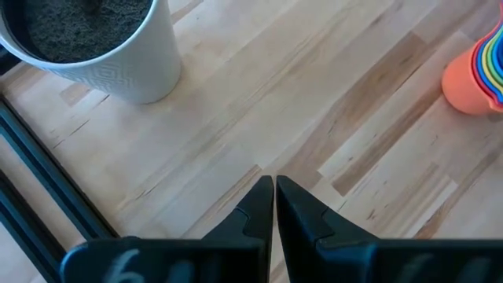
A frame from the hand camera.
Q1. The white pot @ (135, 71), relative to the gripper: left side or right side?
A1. left

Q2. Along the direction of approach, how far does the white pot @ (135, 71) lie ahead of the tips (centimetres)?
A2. 13

